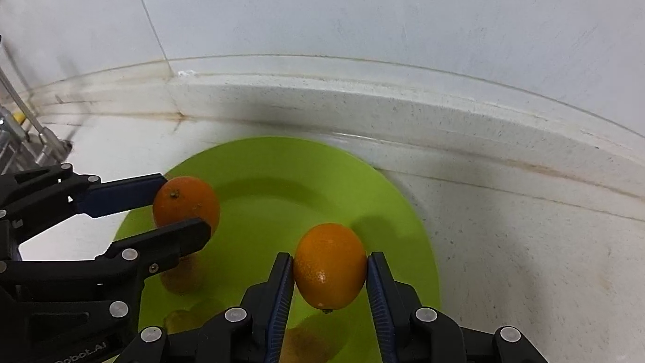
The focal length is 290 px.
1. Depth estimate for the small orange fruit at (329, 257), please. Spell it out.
eleven centimetres
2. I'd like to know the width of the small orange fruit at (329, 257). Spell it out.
three centimetres
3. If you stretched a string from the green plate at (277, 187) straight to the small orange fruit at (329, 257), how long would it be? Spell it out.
nine centimetres
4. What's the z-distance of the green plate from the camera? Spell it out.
nineteen centimetres
